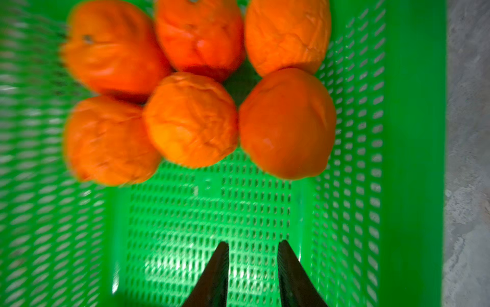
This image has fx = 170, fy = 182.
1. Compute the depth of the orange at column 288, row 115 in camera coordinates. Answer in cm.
10.6
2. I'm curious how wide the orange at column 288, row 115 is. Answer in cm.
6.5
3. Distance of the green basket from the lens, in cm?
17.2
